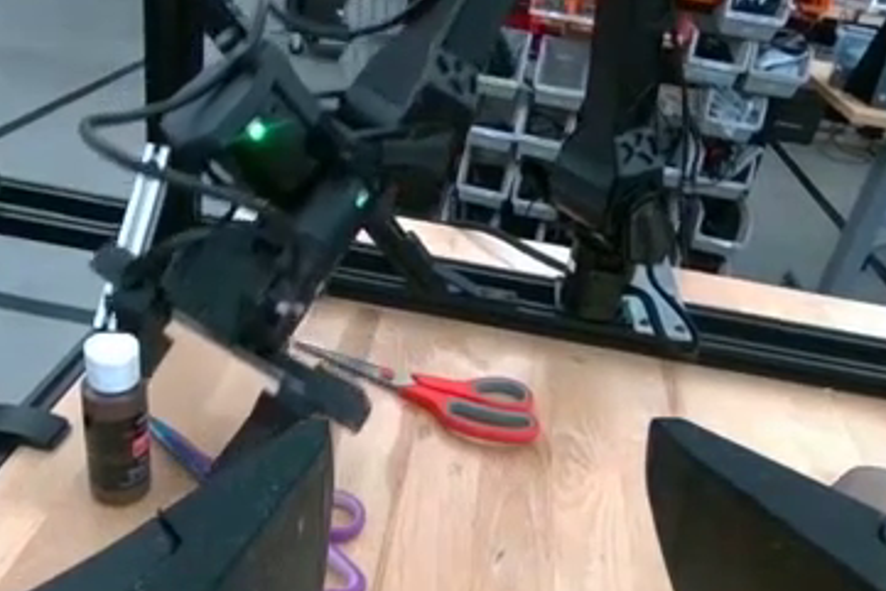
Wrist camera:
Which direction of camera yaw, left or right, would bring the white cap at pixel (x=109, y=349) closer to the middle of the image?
left
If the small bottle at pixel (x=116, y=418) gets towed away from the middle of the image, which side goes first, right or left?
left
